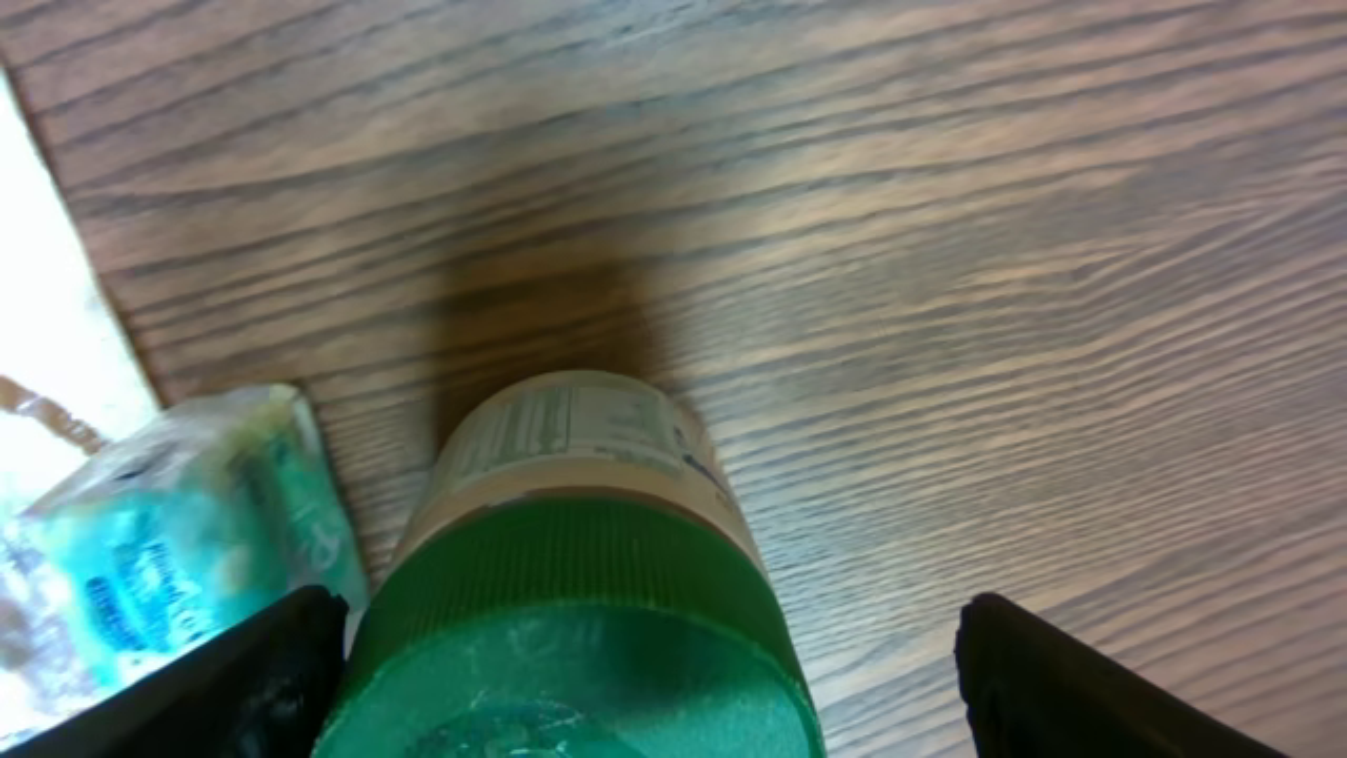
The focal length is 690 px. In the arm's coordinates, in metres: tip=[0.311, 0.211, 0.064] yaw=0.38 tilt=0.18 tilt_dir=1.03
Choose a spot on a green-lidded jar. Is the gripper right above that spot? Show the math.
Green-lidded jar: at (573, 634)
Where the gripper would land: (665, 627)
Gap right in the image ≈ -0.013 m
Gap up in the image ≈ 0.012 m
Image right, in the arm's axes = (cos(yaw), sin(yaw)) = (cos(0.38), sin(0.38)) = (0.929, 0.371)
Image up, in the arm's axes = (-sin(yaw), cos(yaw)) = (-0.371, 0.929)
Move = gap right × image right + gap up × image up = -0.013 × (0.929, 0.371) + 0.012 × (-0.371, 0.929) = (-0.017, 0.006) m
Target = tip + move = (0.311, 0.211) + (-0.017, 0.006) = (0.294, 0.217) m
Length of the move = √((-0.017)² + 0.006²) = 0.018 m
Lined up (within 0.02 m)? 0.018 < 0.02, so yes
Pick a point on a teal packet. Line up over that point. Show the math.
Teal packet: at (194, 525)
Where the gripper would land: (665, 627)
Gap right in the image ≈ -0.071 m
Gap up in the image ≈ 0.007 m
Image right, in the arm's axes = (cos(yaw), sin(yaw)) = (cos(0.38), sin(0.38)) = (0.929, 0.371)
Image up, in the arm's axes = (-sin(yaw), cos(yaw)) = (-0.371, 0.929)
Move = gap right × image right + gap up × image up = -0.071 × (0.929, 0.371) + 0.007 × (-0.371, 0.929) = (-0.069, -0.020) m
Target = tip + move = (0.311, 0.211) + (-0.069, -0.020) = (0.242, 0.191) m
Length of the move = √((-0.069)² + (-0.020)²) = 0.072 m
Lined up before the move (within 0.02 m)? 0.072 ≥ 0.02, so no
